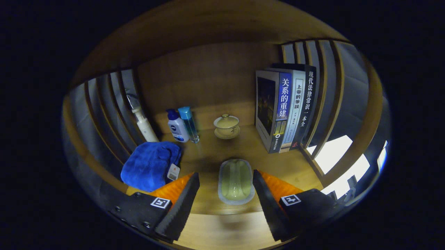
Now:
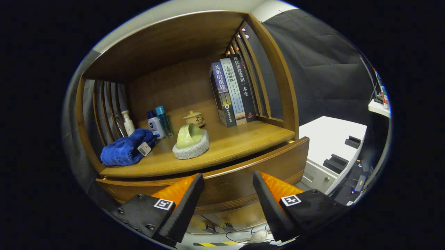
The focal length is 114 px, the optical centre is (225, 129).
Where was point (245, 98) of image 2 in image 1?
[300, 128]
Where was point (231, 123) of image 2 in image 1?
[274, 150]
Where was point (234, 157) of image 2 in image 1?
hidden
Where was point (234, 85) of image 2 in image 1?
[296, 114]
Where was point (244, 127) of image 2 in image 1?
[286, 162]
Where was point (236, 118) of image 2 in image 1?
[281, 147]
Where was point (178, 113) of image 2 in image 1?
[207, 110]
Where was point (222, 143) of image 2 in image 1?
hidden
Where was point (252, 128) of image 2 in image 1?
[294, 168]
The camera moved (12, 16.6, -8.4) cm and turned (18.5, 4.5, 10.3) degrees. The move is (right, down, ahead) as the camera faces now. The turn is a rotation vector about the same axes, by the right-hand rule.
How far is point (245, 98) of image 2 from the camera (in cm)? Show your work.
Same point in image 1: (300, 128)
Lens distortion: too large to triangulate
Estimated depth ≈ 35.3 cm
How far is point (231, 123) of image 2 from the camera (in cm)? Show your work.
Same point in image 1: (274, 150)
Lens distortion: too large to triangulate
Estimated depth ≈ 36.8 cm
